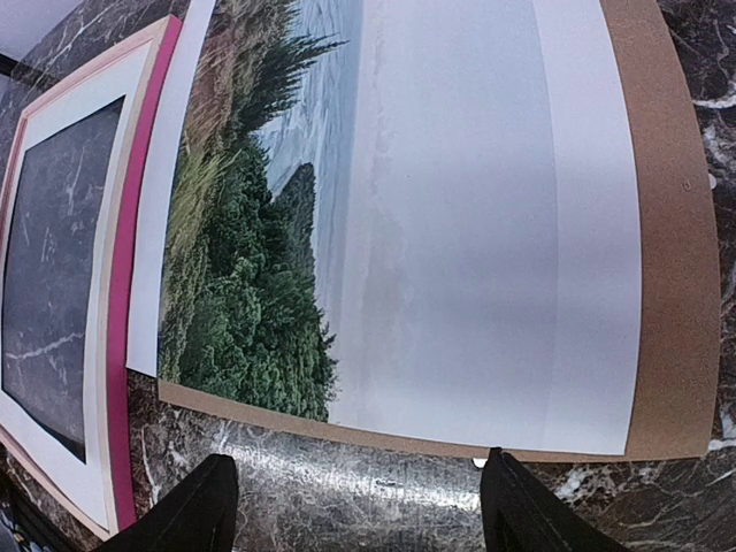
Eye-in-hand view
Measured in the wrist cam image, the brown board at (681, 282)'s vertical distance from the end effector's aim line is 0.030 m up.
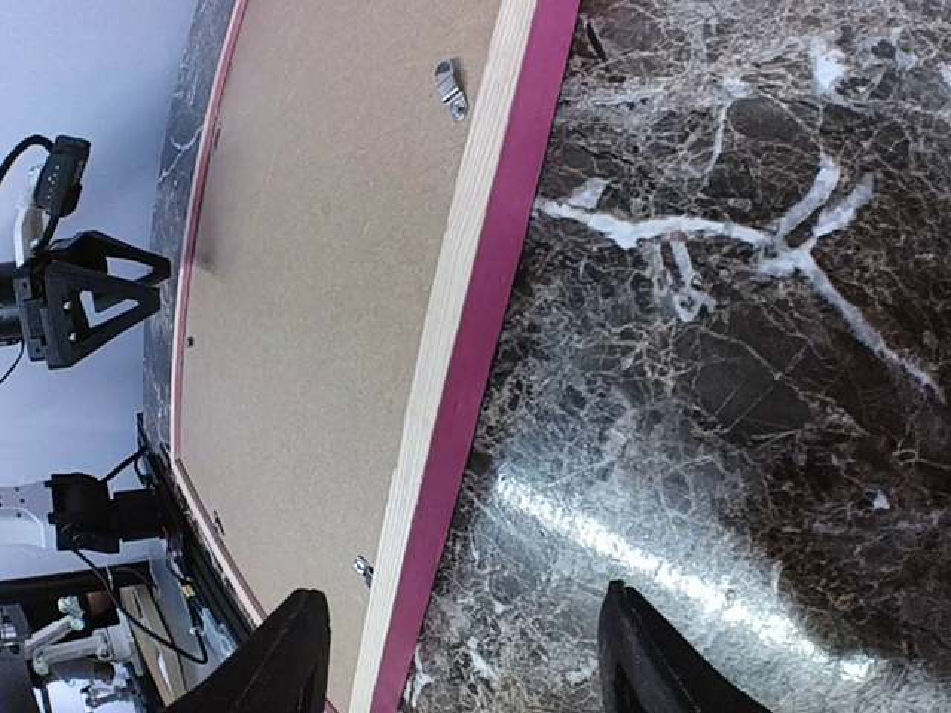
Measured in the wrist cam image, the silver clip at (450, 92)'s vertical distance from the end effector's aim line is 0.101 m up.
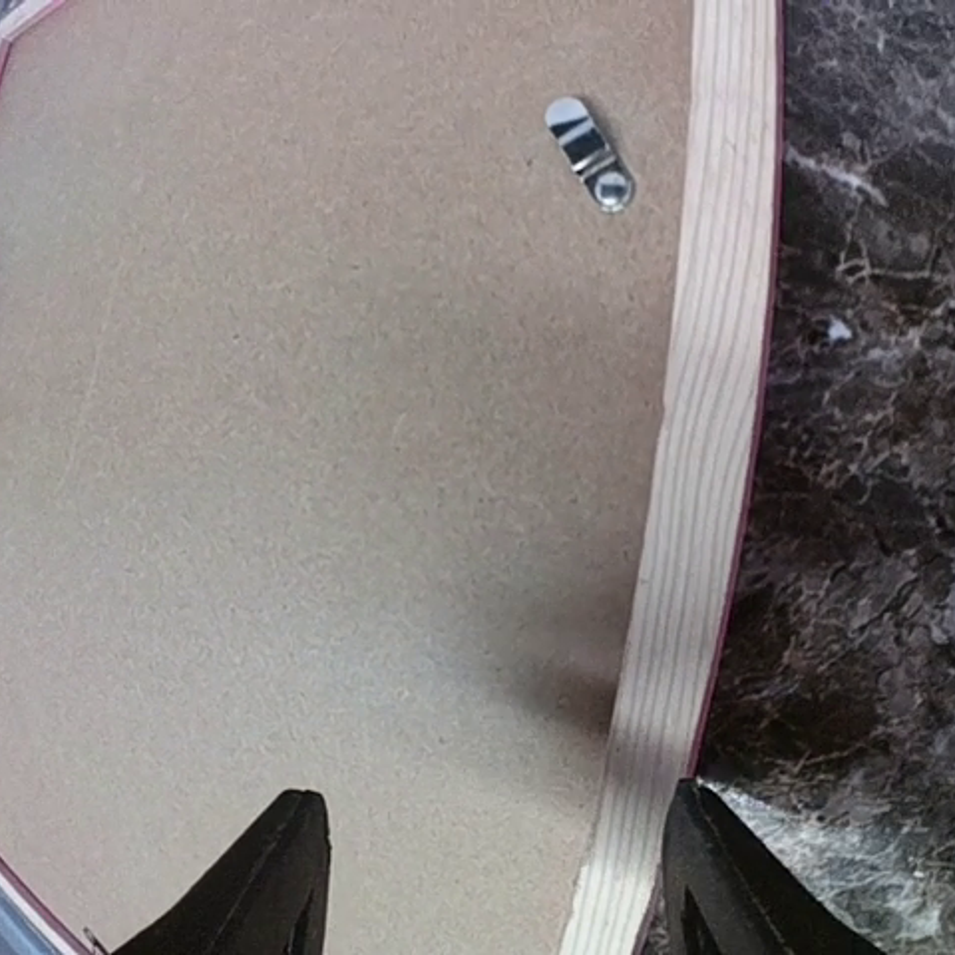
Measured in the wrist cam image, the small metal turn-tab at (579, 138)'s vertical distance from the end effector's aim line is 0.095 m up.
